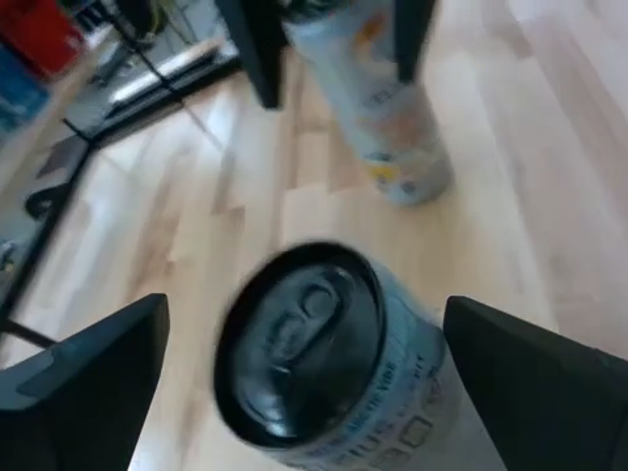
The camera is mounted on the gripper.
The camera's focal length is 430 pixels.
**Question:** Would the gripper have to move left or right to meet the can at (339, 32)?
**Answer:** right

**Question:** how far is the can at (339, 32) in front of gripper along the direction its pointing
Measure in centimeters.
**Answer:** 13.8 cm

